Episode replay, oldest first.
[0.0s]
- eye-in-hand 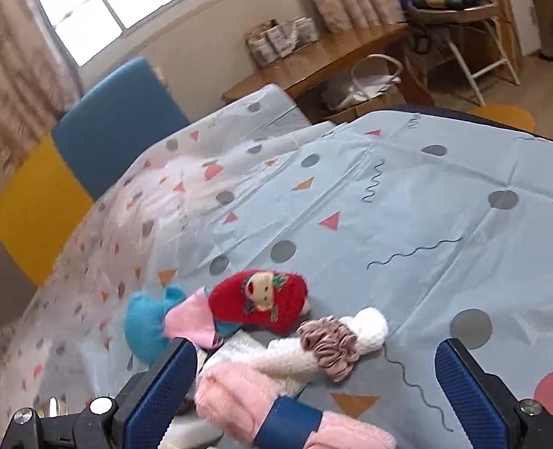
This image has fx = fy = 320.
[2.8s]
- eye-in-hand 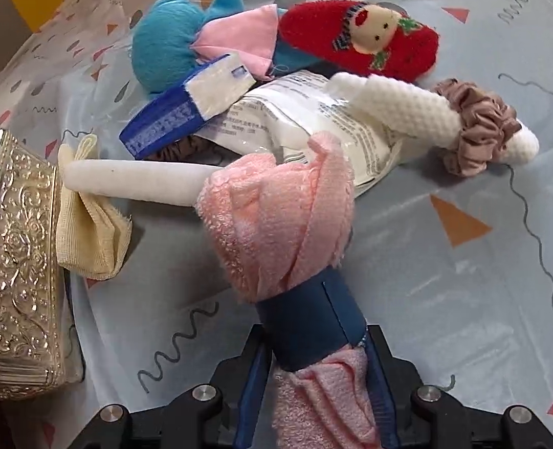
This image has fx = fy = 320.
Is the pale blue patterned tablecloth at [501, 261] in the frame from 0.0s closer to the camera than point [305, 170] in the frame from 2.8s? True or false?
False.
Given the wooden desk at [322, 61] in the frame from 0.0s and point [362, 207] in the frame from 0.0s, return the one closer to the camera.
point [362, 207] in the frame from 0.0s
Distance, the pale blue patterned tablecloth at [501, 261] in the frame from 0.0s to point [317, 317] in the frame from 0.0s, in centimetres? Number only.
16.2
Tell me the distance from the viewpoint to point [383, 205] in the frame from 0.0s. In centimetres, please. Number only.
31.5
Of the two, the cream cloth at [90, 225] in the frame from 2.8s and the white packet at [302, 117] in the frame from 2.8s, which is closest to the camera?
white packet
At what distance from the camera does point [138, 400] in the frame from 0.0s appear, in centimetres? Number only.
7.4
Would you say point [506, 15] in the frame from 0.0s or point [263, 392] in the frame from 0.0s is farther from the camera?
point [506, 15] in the frame from 0.0s
